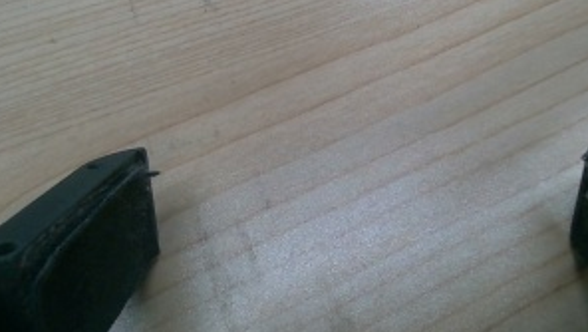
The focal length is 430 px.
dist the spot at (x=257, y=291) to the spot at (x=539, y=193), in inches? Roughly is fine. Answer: Estimated: 3 inches.
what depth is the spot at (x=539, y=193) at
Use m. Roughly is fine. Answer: 0.10 metres, roughly.
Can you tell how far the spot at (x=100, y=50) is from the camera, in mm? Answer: Maybe 122 millimetres.
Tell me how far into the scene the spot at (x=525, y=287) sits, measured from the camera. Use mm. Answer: Looks like 90 millimetres.
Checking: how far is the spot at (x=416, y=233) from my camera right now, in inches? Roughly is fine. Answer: Somewhere near 4 inches.
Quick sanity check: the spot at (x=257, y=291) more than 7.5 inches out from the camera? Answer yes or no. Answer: No.
